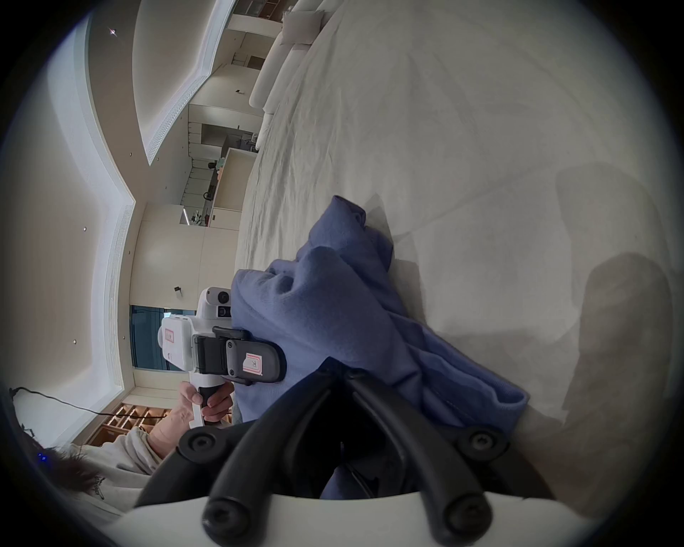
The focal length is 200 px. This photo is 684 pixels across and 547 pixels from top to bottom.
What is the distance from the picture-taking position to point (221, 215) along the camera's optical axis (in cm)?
332.9

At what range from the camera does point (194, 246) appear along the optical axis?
9.769 feet

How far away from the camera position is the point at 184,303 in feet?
8.997

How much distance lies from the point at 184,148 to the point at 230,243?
3.615 metres

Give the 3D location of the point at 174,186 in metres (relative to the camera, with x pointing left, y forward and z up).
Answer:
(4.462, 3.877, 2.354)

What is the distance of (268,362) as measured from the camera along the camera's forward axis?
0.515 feet

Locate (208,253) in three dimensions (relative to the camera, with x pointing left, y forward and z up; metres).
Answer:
(2.374, 3.106, 0.362)

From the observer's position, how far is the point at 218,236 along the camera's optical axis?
3252mm

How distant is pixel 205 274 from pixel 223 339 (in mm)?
3632

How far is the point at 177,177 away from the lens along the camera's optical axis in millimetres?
3912

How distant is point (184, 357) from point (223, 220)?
154.82 inches

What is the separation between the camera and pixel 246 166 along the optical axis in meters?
3.899

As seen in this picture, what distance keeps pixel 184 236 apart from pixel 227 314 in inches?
150.62

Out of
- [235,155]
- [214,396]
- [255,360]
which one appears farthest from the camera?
[235,155]

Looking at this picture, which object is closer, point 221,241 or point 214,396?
point 214,396

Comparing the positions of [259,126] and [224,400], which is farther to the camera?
[259,126]

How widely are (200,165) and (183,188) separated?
1.040 m

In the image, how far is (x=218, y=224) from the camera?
3280 mm

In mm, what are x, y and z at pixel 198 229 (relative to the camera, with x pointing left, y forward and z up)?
(2602, 3058, 819)

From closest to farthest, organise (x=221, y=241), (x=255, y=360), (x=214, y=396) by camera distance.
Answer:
(x=255, y=360)
(x=214, y=396)
(x=221, y=241)

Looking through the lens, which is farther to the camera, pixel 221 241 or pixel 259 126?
pixel 259 126

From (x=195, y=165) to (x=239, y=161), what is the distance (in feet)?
9.877

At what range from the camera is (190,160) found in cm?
468.7
